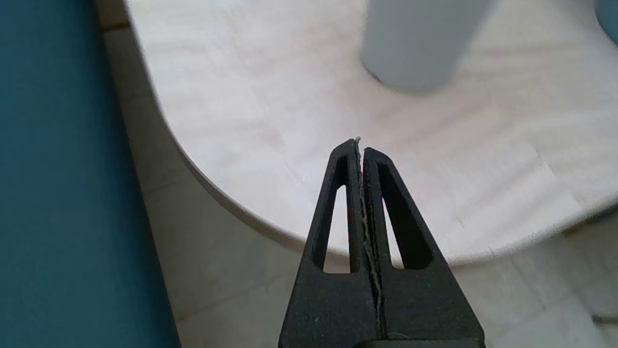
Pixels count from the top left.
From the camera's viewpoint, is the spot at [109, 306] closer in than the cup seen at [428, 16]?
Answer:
no
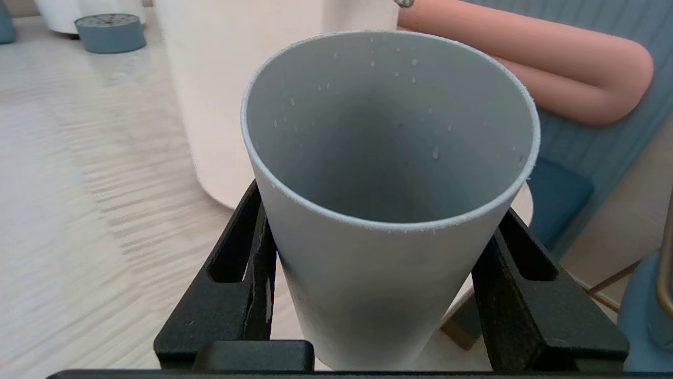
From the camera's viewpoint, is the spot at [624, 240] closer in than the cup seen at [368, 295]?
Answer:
no
